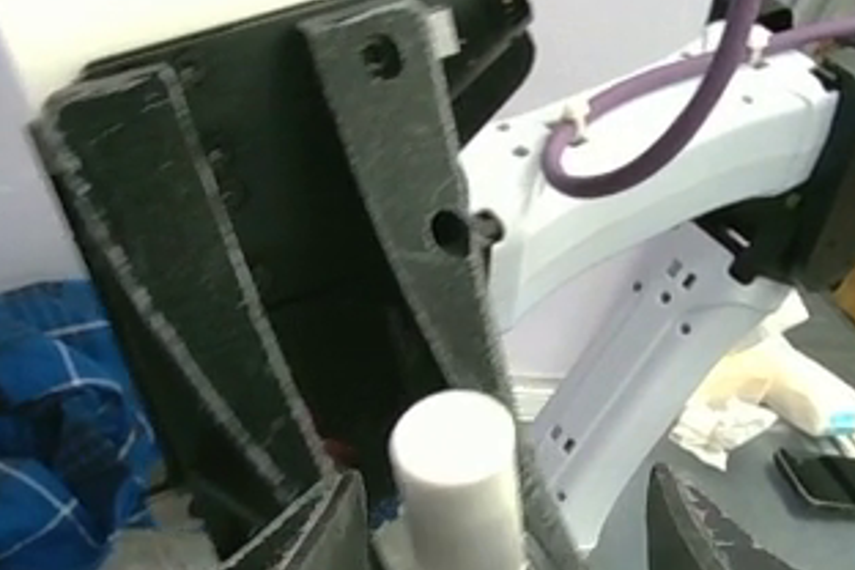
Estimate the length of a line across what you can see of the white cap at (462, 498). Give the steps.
Real span: about 1.5 cm
Endpoints: (404, 503), (519, 495)
Span in pixels = sqrt((519 - 404)^2 + (503 - 495)^2) = 115 px
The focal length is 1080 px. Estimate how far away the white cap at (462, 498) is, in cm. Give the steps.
Depth = focal length * real span / span in pixels = 1080 * 1.5 / 115 = 14.1 cm
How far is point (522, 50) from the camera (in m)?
0.309
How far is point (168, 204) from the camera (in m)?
0.175
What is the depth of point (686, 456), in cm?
97.0
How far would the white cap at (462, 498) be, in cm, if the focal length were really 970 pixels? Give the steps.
Depth = focal length * real span / span in pixels = 970 * 1.5 / 115 = 12.7 cm
